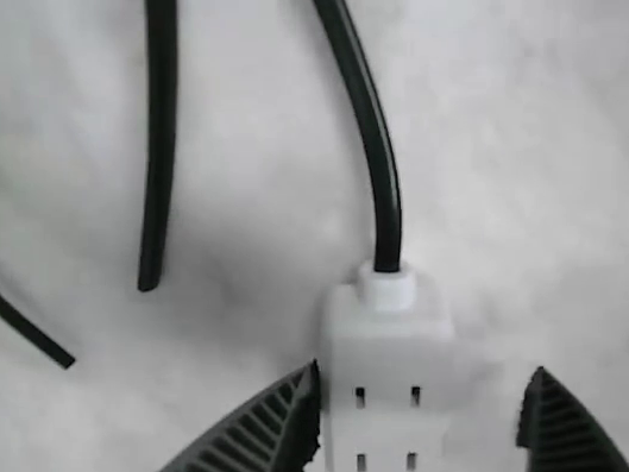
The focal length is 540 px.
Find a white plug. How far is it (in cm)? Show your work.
Location: (385, 359)
Edges: (321, 371), (454, 367)
Span in pixels = √((454 - 321)² + (371 - 367)²) = 133 px
True span ≈ 2.9 cm
Distance = focal length × true span / span in pixels = 540 × 2.9 / 133 = 11.8 cm
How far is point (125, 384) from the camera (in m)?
0.149
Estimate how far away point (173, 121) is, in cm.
10.5
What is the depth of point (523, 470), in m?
0.166
